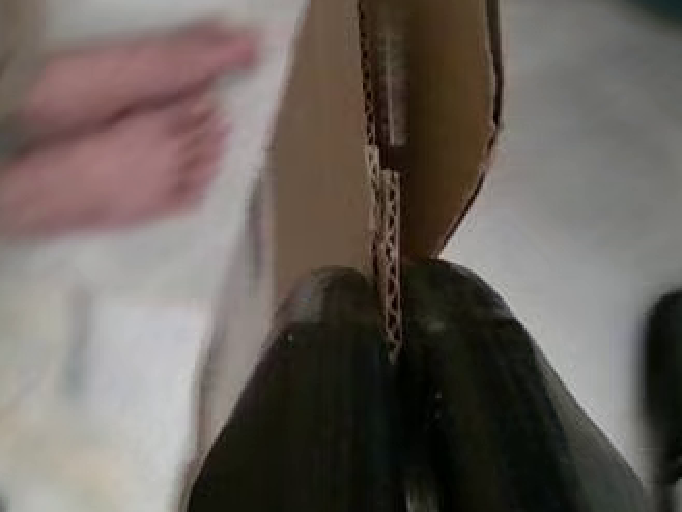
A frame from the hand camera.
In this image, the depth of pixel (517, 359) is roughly 72 mm.
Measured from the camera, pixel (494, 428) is 65 mm away.
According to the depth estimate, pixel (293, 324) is 75 mm from the camera.
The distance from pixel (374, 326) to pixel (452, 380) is 9 mm.
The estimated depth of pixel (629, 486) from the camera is 67 mm.
